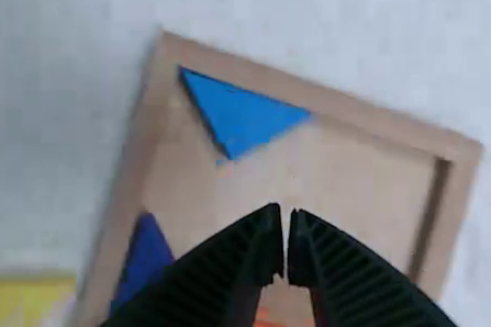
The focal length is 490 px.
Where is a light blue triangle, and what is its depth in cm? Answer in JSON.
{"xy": [241, 116], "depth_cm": 17.5}
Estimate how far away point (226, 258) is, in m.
0.105
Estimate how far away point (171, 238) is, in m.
0.178
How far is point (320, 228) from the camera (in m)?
0.117
